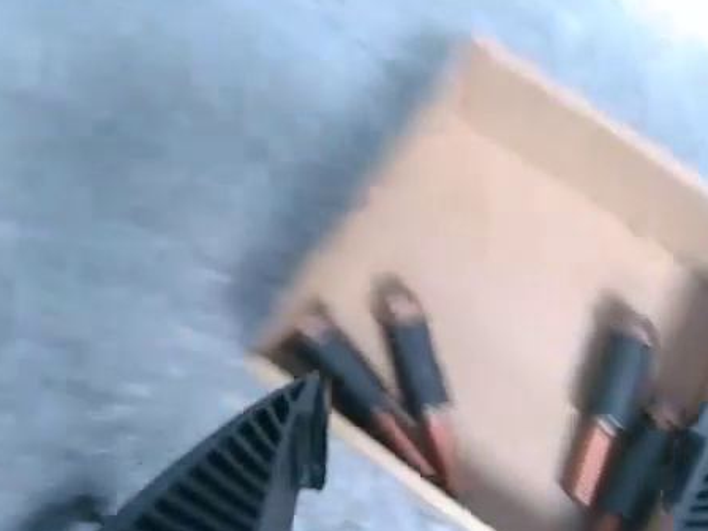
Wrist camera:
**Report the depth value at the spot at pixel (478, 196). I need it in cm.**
30.6 cm

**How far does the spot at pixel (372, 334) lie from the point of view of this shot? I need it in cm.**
28.8 cm

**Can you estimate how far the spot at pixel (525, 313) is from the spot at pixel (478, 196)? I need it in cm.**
5.4 cm

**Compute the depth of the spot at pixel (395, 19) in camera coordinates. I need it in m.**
0.332 m

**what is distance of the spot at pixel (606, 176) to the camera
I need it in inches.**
11.2 in

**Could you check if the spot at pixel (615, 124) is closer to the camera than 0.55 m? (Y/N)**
Y

